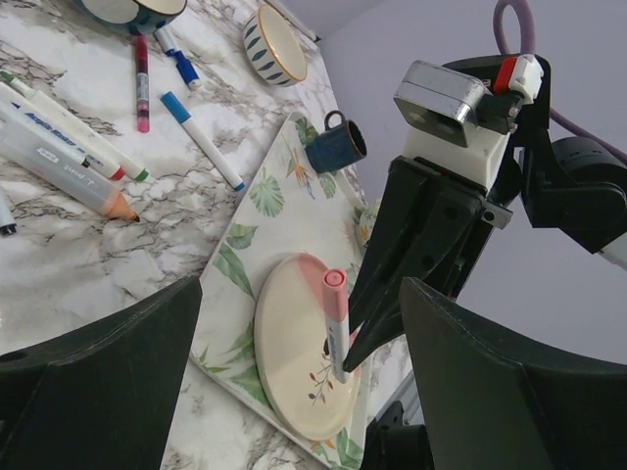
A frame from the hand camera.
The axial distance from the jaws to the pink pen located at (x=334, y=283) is 1.6 cm.
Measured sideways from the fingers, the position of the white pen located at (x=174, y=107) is 13.4 cm to the left.
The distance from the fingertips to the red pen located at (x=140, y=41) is 34.0 cm.
